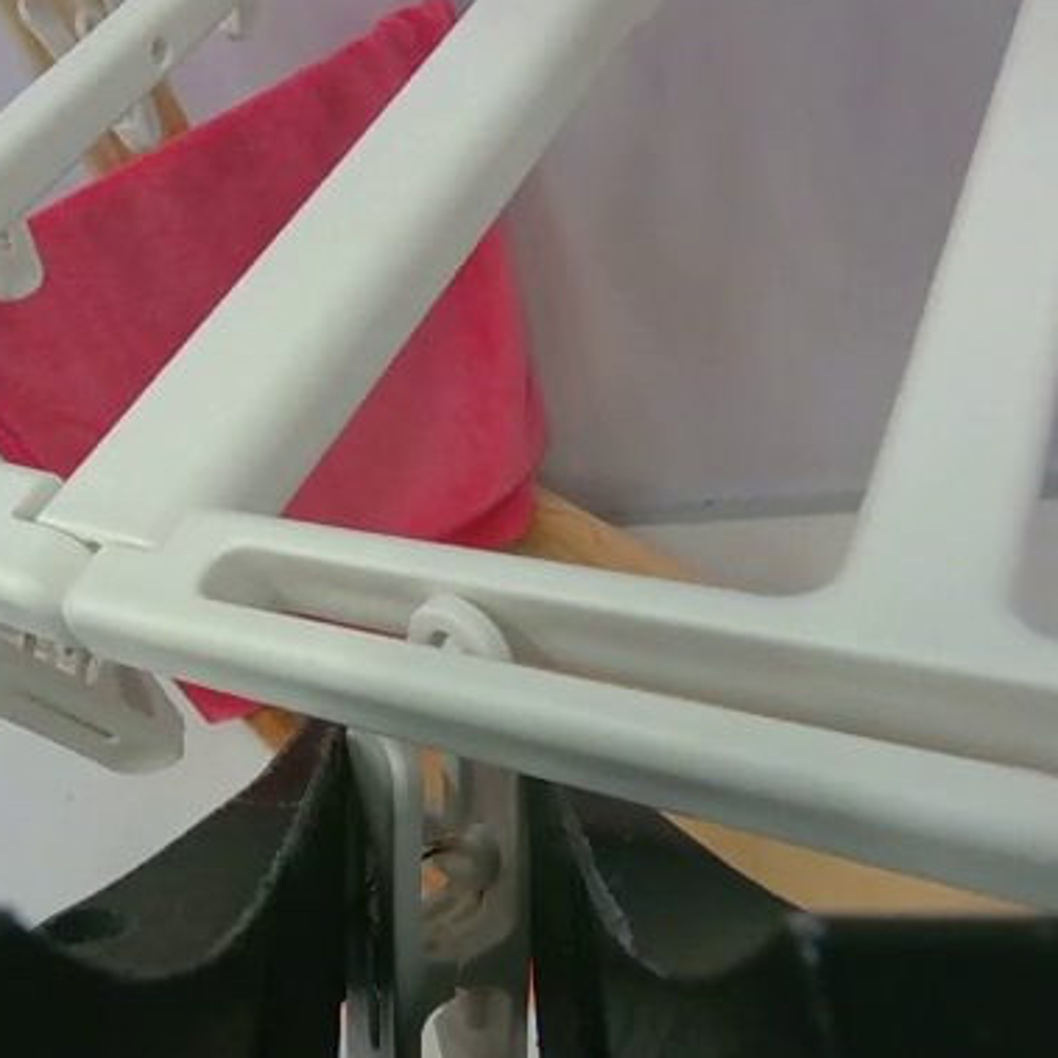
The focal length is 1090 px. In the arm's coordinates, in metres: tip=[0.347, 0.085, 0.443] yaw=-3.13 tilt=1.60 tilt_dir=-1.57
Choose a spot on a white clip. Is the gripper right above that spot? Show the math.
White clip: pixel (450, 947)
Going straight down, the gripper lands at: (436, 710)
Error right in the picture ≈ 0.005 m
Error up in the picture ≈ -0.037 m
Picture right, in the arm's axes = (cos(yaw), sin(yaw)) = (cos(-3.13), sin(-3.13)) = (-1.000, -0.012)
Picture up, in the arm's axes = (-sin(yaw), cos(yaw)) = (0.012, -1.000)
Move = error right × picture right + error up × picture up = 0.005 × (-1.000, -0.012) + (-0.037) × (0.012, -1.000) = (-0.005, 0.037) m
Target = tip + move = (0.347, 0.085) + (-0.005, 0.037) = (0.342, 0.122) m
Length of the move = √((-0.005)² + 0.037²) = 0.037 m
Lined up (within 0.02 m)? 0.037 ≥ 0.02, so no
